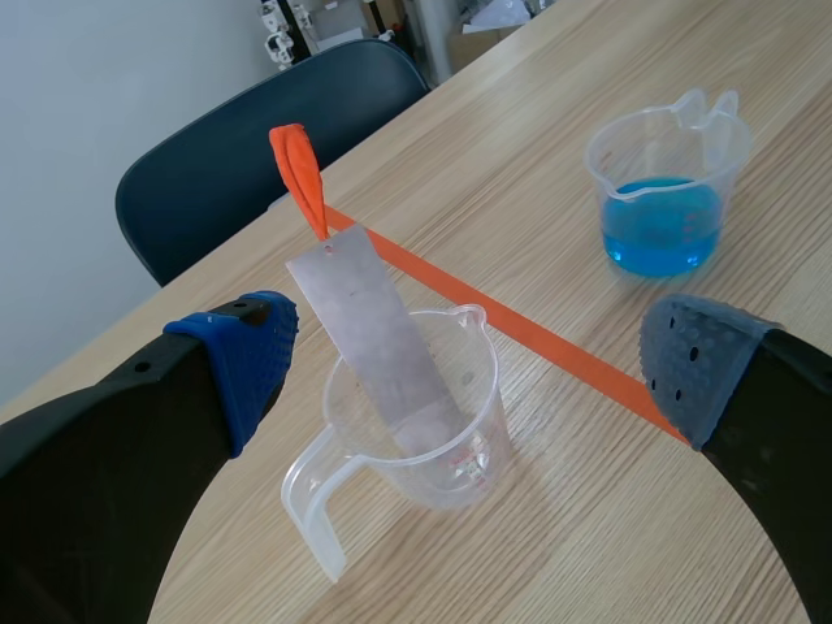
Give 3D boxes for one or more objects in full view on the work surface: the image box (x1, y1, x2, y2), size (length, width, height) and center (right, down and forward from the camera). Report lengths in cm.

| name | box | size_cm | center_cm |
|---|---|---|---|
| clear plastic measuring cup | [282, 306, 511, 581] | [13.0, 8.4, 8.7] | [-0.6, 7.1, 28.2] |

